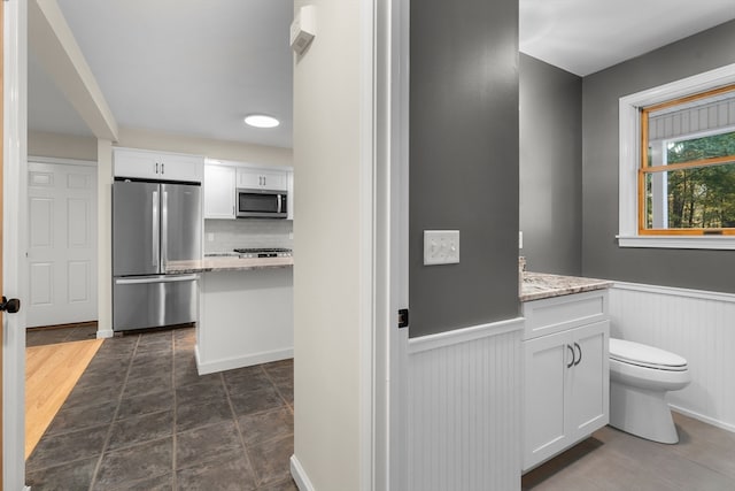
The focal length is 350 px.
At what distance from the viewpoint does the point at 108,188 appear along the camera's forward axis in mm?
4141

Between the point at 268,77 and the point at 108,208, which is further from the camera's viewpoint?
the point at 108,208

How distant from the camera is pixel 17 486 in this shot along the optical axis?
4.60ft

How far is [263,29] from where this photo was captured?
2295 millimetres

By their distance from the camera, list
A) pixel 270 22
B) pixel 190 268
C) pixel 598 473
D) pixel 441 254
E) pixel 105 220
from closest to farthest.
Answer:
pixel 441 254
pixel 598 473
pixel 270 22
pixel 190 268
pixel 105 220

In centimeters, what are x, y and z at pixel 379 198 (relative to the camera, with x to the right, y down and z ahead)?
(4, -14, 102)

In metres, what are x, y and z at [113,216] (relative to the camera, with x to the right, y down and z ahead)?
(-3.00, -0.34, 4.08)

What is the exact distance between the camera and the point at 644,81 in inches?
102

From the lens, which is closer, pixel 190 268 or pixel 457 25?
pixel 457 25

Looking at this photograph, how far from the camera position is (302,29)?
4.62ft

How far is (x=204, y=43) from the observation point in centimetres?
246

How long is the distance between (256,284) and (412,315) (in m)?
2.30

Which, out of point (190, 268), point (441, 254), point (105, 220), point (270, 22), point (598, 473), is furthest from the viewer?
point (105, 220)

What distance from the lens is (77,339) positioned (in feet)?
13.1

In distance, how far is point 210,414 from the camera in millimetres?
2270

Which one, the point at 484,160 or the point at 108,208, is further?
the point at 108,208

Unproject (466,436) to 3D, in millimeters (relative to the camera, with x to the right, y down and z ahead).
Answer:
(370, 710, 1286)

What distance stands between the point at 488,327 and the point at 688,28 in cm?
256

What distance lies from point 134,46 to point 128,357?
2746 millimetres

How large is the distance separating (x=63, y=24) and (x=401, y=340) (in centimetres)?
277

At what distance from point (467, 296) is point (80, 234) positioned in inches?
216

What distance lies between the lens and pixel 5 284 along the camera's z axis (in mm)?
1318

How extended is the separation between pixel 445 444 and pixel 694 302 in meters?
2.26
